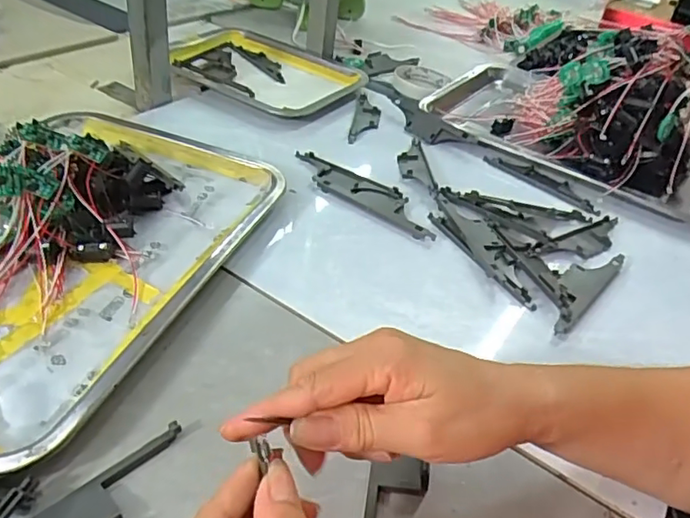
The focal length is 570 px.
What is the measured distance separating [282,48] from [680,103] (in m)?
0.517

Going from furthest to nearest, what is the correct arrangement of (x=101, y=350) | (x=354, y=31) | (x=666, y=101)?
(x=354, y=31)
(x=666, y=101)
(x=101, y=350)

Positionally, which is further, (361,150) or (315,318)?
(361,150)

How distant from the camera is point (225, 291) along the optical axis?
1.446ft

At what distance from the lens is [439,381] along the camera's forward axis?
0.839ft

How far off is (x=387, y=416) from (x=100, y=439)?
0.183 m

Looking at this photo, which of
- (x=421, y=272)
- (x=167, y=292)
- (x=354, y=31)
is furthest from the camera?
(x=354, y=31)

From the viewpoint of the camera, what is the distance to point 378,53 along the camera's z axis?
856 mm

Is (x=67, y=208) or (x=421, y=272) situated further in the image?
(x=421, y=272)

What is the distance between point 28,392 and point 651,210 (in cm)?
59.0

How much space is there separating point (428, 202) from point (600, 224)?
174mm

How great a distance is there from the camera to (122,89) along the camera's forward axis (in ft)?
2.323

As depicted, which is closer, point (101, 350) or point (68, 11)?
point (101, 350)

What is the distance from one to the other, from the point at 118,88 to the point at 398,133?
14.17 inches

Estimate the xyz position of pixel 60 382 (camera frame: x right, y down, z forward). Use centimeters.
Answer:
(-17.9, 7.7, 35.9)

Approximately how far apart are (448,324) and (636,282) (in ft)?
0.626

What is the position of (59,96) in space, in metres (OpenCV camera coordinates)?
(-0.354, -0.201, 0.697)

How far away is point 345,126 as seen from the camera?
0.688 metres

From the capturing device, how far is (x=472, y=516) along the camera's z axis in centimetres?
32.7

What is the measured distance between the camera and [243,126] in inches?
25.64

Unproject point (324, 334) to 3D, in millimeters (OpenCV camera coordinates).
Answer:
(-15, 55, 418)

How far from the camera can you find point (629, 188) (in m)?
0.620

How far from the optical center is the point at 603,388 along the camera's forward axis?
300 millimetres
